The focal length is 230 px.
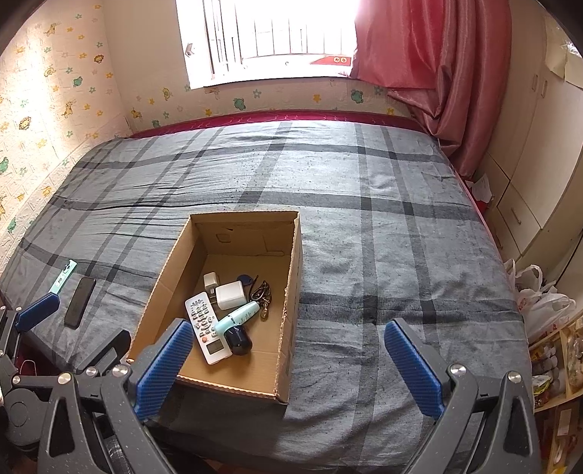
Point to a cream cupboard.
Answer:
(538, 160)

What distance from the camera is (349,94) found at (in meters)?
1.126

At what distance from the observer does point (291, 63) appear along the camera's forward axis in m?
1.491

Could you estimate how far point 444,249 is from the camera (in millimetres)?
450

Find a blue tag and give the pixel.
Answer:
[244, 280]

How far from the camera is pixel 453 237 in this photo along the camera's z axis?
47.1cm

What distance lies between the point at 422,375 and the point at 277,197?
1.882ft

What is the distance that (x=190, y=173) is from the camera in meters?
0.765

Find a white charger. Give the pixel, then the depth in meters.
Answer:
[229, 295], 0.390 meters

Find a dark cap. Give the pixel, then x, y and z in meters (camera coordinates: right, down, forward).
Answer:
(239, 341), at (-0.079, 0.157, 0.323)

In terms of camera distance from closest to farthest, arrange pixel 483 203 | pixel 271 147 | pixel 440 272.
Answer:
pixel 440 272 < pixel 271 147 < pixel 483 203

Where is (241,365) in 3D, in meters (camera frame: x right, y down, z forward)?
(-0.081, 0.203, 0.327)

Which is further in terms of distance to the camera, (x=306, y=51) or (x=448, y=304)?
(x=306, y=51)

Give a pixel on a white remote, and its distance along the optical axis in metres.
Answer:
[206, 333], 0.351 metres

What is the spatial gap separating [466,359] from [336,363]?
0.773ft

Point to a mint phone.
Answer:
(63, 277)

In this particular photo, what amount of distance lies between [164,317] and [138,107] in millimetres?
1730

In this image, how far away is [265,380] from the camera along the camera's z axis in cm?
30.9

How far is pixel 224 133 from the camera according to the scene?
939 millimetres

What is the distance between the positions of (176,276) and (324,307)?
0.864 ft

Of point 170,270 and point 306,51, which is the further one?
point 306,51

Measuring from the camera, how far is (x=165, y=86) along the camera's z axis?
1.168 metres

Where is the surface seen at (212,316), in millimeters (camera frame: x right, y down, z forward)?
(-137, 135, 371)
